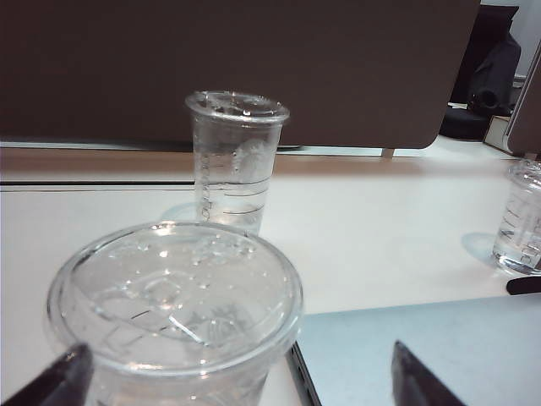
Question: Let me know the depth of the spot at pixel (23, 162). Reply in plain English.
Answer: That's 54.4 cm.

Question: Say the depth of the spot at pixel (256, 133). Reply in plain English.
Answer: Looks like 32.8 cm.

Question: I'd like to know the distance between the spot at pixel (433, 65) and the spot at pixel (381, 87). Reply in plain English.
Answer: Looks like 10.3 cm.

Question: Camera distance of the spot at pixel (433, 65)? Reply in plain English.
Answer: Somewhere near 69.7 cm.

